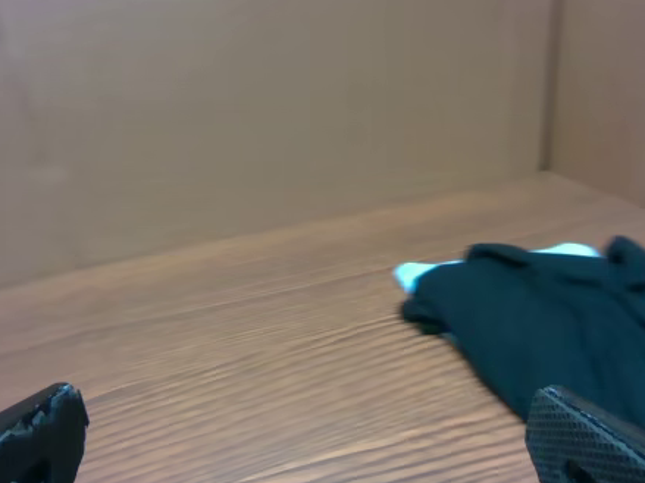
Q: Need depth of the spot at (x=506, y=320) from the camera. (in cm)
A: 35.6
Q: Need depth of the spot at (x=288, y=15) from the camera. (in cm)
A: 54.7
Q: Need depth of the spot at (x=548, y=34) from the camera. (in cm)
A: 65.8
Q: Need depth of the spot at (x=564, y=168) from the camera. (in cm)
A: 70.8
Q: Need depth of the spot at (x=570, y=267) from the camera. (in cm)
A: 39.2
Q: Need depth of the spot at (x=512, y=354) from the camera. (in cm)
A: 33.2
